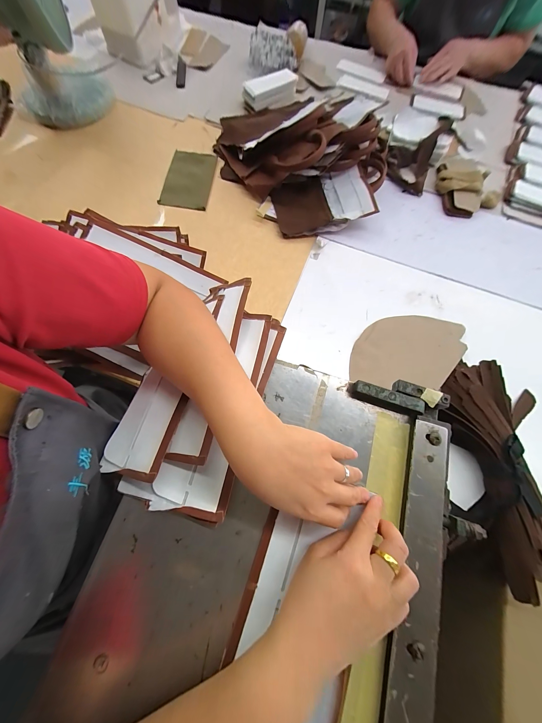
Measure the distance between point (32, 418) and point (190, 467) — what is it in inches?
5.33

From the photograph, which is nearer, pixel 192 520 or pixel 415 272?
pixel 192 520

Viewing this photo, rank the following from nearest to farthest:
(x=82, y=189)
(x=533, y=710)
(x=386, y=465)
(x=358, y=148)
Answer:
1. (x=386, y=465)
2. (x=533, y=710)
3. (x=358, y=148)
4. (x=82, y=189)

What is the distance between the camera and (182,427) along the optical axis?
251mm

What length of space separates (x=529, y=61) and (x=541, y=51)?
0.083ft

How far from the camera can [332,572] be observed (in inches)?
7.35

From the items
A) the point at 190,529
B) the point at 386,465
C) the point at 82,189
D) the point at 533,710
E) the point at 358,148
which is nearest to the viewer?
the point at 190,529

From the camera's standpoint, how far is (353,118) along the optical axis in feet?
1.82

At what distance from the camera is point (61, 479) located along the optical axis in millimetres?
182

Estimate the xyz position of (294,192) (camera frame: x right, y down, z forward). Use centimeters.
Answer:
(5.5, -39.3, 54.8)

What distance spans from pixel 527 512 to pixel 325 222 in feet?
1.95

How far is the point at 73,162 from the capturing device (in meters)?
0.59

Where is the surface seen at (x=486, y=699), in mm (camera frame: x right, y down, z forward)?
(296, 464, 324)

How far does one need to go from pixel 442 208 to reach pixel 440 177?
7.9 cm

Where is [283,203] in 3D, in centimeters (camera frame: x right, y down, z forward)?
(2.8, -37.0, 55.3)

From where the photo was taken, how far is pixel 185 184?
0.56 metres

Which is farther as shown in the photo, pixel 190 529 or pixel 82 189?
pixel 82 189

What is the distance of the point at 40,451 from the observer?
0.17m

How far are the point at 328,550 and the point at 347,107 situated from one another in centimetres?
83.6

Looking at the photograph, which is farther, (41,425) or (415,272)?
(415,272)

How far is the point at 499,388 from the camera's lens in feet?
1.38

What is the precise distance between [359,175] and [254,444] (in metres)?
0.64

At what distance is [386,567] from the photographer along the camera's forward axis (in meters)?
0.19
